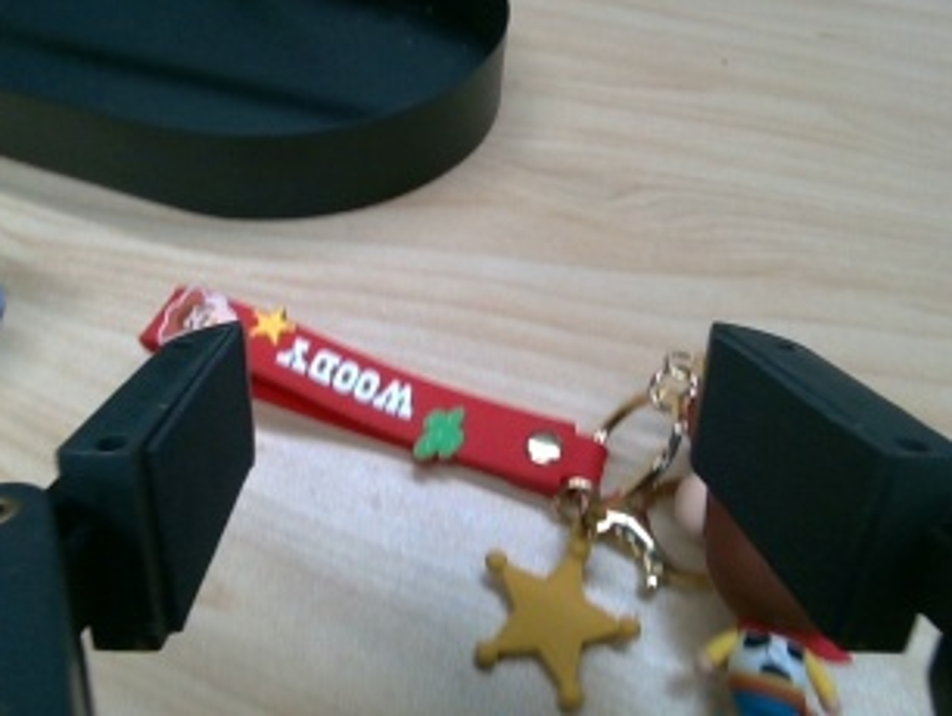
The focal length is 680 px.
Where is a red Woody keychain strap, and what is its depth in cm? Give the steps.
Location: (315, 378)
Edge pixels: (163, 311), (595, 482)
Apparent size = √((595 − 163)² + (482 − 311)²) = 465 px
True size ≈ 10.3 cm
Distance = focal length × true size ÷ apparent size = 680 × 10.3 ÷ 465 = 15.1 cm
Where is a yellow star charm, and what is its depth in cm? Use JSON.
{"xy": [555, 624], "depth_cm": 12.5}
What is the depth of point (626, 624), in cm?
12.5
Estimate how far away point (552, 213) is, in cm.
20.5
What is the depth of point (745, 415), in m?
0.09
